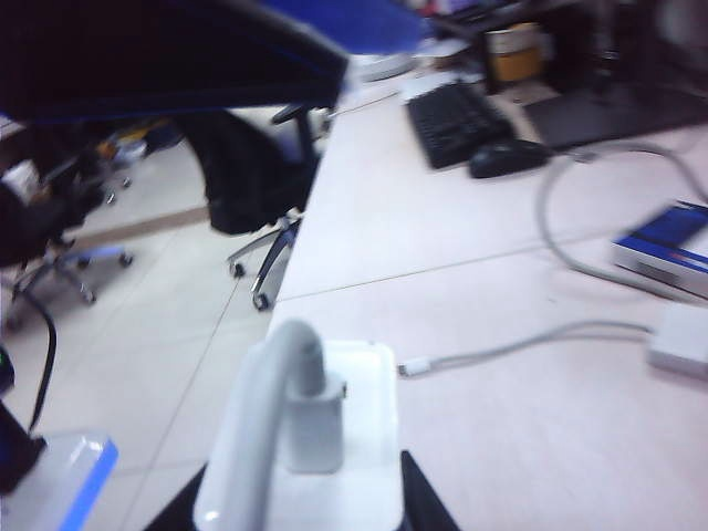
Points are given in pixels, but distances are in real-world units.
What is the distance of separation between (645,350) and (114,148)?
17.582ft

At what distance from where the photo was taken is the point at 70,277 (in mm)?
2640

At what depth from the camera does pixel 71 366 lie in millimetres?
2099

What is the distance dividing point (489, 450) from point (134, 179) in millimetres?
4813

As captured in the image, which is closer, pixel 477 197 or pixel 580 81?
pixel 477 197

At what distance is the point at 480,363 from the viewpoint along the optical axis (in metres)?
0.407

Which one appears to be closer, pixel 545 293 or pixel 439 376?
pixel 439 376

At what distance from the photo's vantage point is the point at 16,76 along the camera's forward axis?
0.401 ft

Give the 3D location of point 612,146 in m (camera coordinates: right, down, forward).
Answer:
(0.341, -0.159, 0.685)

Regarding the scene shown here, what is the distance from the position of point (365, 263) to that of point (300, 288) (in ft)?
0.270

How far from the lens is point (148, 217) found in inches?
139.01

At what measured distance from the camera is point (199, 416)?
1625 millimetres

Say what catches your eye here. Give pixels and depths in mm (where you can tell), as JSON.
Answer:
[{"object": "cable", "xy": [259, 426]}, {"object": "white charger", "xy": [331, 437], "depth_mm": 86}]

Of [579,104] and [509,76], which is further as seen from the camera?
[509,76]

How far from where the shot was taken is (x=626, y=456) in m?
0.308

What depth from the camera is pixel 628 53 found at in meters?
0.755

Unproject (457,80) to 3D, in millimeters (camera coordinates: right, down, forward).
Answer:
(203, -385, 1059)

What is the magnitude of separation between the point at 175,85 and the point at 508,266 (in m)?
0.438
